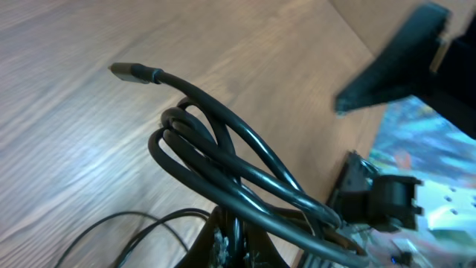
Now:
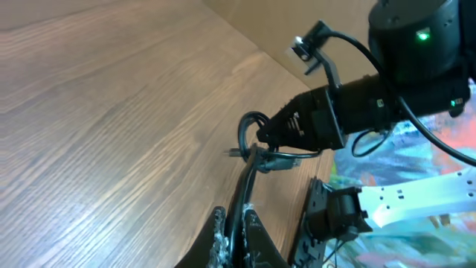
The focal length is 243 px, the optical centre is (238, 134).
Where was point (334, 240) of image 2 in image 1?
[366, 227]
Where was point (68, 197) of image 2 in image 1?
[81, 138]
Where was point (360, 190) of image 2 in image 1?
[420, 183]
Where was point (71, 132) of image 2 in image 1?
[88, 62]
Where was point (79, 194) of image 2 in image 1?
[94, 137]
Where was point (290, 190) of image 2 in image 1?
[325, 162]
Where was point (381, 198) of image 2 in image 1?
[447, 199]
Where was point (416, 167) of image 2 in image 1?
[468, 155]
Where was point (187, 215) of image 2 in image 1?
hidden
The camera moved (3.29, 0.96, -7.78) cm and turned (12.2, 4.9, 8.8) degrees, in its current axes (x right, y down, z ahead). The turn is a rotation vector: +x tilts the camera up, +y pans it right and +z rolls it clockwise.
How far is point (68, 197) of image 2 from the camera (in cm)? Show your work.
In image 1: (81, 138)
Lens distortion: small
Corrected for the turn = (81, 138) rotated by (-12.2, -4.9, -8.8) degrees = (50, 221)
Disparity in y = 221 − 197 = 24 px
Pixels from centre = 221 − 134 = 87 px
Depth = (focal length × move down − pixels from centre × move ahead) / disparity = (243 × 0.96 − 87 × (-7.78)) / 24 = (233.28 − (-676.86)) / 24 = 910.14 / 24 = 37.9 cm
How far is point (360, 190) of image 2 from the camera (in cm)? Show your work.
In image 1: (420, 183)
Lens distortion: small
Corrected for the turn = (420, 183) rotated by (-12.2, -4.9, -8.8) degrees = (407, 207)
Disparity in x = 407 − 360 = 47 px
Pixels from centre = 407 − 238 = 169 px
Depth = (focal length × move right − pixels from centre × move ahead) / disparity = (243 × 3.29 − 169 × (-7.78)) / 47 = (799.47 − (-1314.82)) / 47 = 2114.29 / 47 = 45.0 cm
